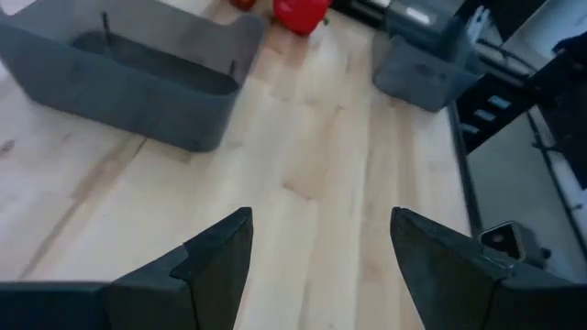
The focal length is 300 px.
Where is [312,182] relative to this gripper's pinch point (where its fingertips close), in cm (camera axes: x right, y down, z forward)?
(0.7, -0.4, 20.3)

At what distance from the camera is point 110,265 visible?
210mm

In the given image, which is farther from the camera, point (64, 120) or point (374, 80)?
point (374, 80)

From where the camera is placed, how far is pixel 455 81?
0.435 metres

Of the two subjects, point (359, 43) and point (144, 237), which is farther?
point (359, 43)

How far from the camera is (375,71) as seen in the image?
464 millimetres

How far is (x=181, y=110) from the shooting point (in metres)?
0.241

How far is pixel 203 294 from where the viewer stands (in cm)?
6.4

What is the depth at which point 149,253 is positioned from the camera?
0.223 metres

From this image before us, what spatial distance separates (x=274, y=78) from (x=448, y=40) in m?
0.364

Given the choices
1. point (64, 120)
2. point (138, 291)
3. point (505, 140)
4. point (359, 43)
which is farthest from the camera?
point (505, 140)

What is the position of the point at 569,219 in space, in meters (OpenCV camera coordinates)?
(1.834, 0.345, 1.974)

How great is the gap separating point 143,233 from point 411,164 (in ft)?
1.039

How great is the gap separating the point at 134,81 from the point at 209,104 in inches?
2.21

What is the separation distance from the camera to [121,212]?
23.3 cm

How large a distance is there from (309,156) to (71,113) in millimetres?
229

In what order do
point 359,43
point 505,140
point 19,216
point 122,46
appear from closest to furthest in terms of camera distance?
1. point 19,216
2. point 122,46
3. point 359,43
4. point 505,140

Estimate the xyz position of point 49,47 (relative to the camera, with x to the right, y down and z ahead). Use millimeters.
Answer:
(-173, -85, 205)

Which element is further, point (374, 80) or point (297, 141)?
point (374, 80)

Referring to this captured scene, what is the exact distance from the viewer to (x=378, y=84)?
0.464 m

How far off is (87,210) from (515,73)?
2.623 feet

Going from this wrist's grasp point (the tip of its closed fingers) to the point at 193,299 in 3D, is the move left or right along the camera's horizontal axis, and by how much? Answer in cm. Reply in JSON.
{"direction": "left", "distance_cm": 3.1}

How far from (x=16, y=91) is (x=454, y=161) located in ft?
1.663

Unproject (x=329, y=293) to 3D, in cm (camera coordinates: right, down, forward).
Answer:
(2.8, 10.6, 25.0)

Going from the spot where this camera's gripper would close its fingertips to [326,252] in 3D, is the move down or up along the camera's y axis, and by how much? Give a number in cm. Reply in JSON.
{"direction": "down", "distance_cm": 5.8}

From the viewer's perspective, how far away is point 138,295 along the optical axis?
0.139 feet

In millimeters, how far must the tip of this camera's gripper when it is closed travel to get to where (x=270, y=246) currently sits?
158
